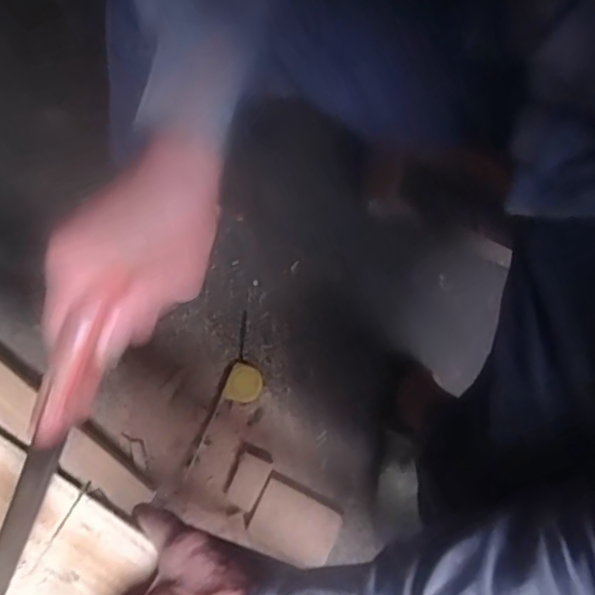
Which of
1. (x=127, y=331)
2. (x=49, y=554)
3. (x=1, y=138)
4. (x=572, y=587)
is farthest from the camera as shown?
(x=1, y=138)

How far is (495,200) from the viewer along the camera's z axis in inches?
34.76

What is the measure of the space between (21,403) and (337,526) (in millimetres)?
508

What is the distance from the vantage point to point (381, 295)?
2.947 ft

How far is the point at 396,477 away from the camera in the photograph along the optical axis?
2.503 feet

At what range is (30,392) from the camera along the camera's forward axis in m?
0.84

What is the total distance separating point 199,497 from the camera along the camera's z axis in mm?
820

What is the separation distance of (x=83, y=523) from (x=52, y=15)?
1.34m

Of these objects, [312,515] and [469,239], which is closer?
[312,515]

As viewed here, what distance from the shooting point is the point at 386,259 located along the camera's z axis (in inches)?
35.73

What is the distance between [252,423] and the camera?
2.777ft

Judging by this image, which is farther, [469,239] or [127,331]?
[469,239]

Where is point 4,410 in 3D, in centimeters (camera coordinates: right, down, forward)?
(-44.3, 17.1, 82.5)

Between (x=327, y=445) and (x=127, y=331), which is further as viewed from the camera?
(x=327, y=445)

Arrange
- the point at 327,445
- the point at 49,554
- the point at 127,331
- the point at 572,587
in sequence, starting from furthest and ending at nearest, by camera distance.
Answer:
1. the point at 327,445
2. the point at 49,554
3. the point at 127,331
4. the point at 572,587

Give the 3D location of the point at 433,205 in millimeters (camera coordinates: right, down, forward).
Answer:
(226, -153, 904)

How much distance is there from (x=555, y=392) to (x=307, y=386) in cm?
51.4

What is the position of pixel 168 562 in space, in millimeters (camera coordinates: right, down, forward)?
(-79, 163, 334)

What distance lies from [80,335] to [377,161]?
2.320ft

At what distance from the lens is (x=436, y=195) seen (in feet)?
2.96

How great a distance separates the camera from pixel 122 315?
29.6cm

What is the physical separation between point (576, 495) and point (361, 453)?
54.6 cm

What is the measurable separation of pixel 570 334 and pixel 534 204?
0.392 feet
